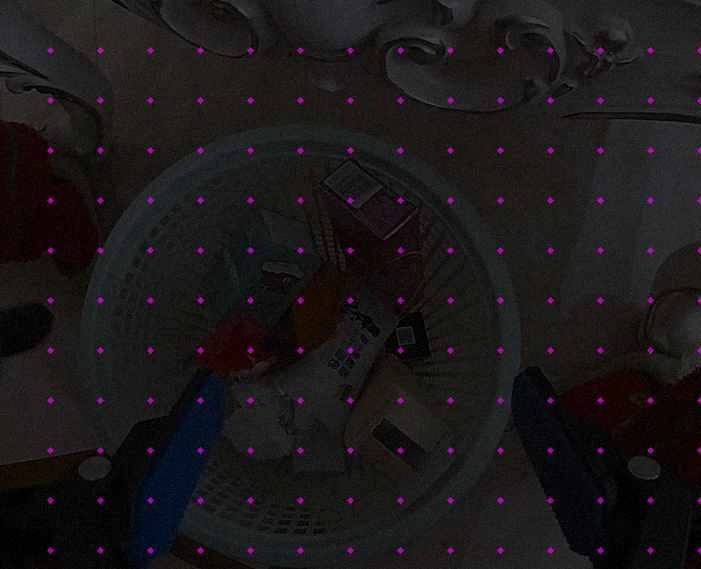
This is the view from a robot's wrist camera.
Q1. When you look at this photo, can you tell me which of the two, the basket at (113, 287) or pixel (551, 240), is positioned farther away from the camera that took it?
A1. pixel (551, 240)

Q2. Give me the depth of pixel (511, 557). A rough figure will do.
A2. 418 mm

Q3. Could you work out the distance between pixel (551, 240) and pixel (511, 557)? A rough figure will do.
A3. 353 mm

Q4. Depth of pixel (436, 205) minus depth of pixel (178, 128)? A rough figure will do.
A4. -271 mm

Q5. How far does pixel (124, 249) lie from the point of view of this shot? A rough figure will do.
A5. 257 mm

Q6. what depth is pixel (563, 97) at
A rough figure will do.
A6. 176 mm

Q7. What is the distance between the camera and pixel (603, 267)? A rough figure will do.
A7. 468 mm

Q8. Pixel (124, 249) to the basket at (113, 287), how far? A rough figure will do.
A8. 24 mm

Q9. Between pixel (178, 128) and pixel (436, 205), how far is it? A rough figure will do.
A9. 404 mm

